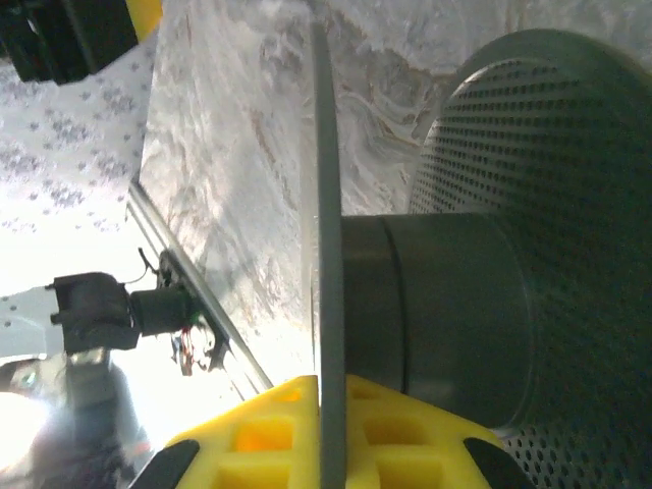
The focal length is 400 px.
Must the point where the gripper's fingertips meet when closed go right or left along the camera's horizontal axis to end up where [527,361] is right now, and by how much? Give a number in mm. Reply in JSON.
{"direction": "right", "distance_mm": 67}

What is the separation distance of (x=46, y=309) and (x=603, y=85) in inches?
19.25

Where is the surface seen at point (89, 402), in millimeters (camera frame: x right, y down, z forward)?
(-494, 328, 817)

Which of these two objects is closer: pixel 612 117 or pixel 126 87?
pixel 612 117

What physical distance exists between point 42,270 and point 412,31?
0.754 metres

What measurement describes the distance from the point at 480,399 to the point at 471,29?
0.190m

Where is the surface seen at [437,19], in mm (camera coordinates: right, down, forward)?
(64, -131, 230)

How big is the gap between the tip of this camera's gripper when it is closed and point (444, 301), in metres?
0.059

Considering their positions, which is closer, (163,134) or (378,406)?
(378,406)

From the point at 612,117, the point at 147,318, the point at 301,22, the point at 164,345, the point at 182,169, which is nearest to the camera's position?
the point at 612,117

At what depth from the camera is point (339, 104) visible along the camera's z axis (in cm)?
29.6

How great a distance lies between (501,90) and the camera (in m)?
0.150

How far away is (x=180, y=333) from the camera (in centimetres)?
54.1

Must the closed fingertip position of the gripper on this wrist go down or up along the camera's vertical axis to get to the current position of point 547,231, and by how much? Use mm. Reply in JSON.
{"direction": "up", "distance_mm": 40}

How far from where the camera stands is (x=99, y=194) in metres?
0.700

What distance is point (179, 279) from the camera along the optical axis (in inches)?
21.13

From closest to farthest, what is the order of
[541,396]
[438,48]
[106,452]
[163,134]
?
1. [541,396]
2. [438,48]
3. [163,134]
4. [106,452]

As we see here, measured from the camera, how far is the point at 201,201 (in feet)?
1.607

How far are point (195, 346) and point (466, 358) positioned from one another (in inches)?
17.56

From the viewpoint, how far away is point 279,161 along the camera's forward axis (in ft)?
1.174

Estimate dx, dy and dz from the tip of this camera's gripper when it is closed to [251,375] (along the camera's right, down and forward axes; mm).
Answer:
(-81, 102, 323)

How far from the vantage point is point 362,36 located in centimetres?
27.5

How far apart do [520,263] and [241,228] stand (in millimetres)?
318

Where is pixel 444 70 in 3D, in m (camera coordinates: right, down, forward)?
(0.068, -0.101, 0.229)

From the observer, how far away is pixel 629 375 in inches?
4.09
